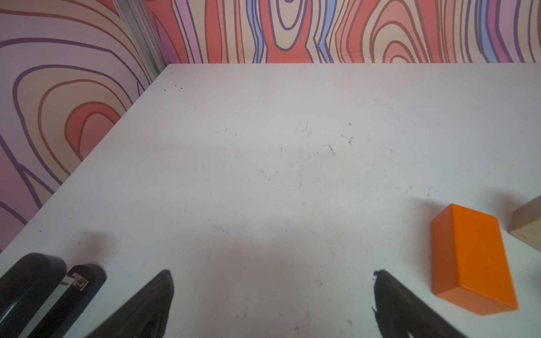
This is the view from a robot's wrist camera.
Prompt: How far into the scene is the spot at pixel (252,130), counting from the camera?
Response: 0.270 m

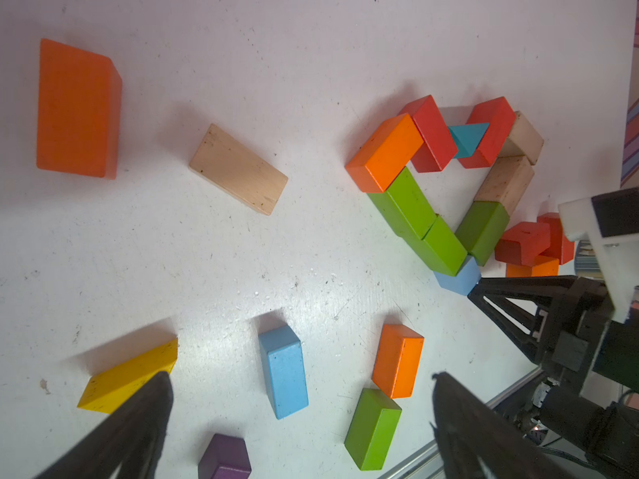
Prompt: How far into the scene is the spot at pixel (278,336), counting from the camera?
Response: 0.218 m

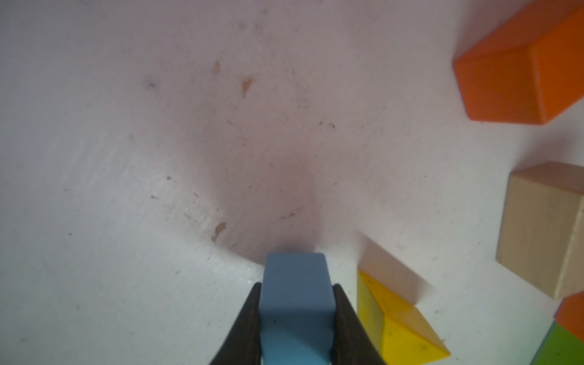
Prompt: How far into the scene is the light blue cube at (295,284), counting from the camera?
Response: 0.084 m

